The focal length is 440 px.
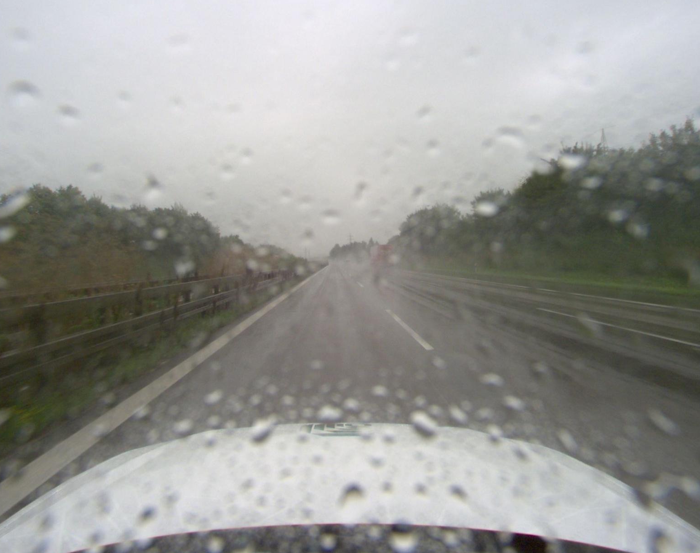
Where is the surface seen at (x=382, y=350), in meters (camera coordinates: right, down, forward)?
(0.52, 1.21, 7.46)

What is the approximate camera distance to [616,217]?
3290 cm

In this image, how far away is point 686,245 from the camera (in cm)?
2349

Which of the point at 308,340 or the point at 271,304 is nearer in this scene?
the point at 308,340

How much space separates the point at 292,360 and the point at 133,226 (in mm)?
69907

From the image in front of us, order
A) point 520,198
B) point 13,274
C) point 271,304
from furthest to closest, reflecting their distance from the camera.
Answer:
point 520,198, point 271,304, point 13,274

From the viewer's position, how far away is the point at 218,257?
18661mm

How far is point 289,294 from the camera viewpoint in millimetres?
19787

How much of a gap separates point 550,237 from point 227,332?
3740 cm

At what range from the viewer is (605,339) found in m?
8.15

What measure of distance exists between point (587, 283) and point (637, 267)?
3.25 metres

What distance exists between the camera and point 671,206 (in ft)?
87.9

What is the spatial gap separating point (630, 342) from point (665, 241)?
22.3 metres

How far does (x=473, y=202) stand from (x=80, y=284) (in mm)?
57675

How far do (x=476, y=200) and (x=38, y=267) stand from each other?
193 ft

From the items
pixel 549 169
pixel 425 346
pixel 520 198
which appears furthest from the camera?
pixel 520 198

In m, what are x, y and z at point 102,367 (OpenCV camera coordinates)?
(-3.55, 1.28, 6.19)

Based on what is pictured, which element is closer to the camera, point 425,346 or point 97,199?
point 425,346

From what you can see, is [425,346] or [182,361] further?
[425,346]

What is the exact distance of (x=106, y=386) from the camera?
535 cm

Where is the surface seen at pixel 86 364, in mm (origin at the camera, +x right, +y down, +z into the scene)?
(-3471, 1127, 5664)

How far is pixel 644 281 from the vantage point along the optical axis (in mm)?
23411

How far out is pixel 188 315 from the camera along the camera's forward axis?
9.31 metres
